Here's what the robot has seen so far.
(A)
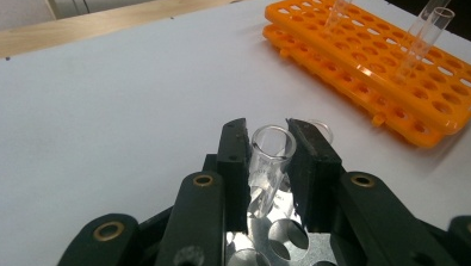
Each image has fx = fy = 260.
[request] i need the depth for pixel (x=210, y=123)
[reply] about 255 mm
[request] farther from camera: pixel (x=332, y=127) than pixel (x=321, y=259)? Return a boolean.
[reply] true
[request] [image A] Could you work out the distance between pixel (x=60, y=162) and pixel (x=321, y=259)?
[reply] about 213 mm
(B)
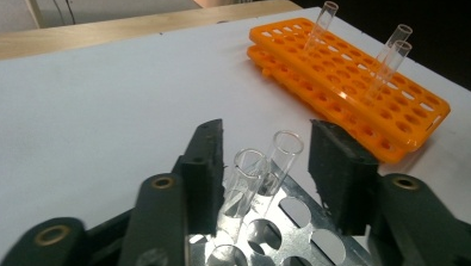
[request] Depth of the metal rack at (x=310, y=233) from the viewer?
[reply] about 135 mm
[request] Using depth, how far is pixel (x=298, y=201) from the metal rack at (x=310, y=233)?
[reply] about 19 mm
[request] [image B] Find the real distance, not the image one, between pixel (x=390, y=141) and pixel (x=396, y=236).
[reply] about 230 mm
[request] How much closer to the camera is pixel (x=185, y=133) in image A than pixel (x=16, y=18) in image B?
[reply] 1351 mm
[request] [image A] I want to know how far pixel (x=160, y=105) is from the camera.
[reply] about 264 mm
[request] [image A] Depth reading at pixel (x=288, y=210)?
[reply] about 106 mm
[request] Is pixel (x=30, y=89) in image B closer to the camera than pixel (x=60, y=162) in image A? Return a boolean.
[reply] false
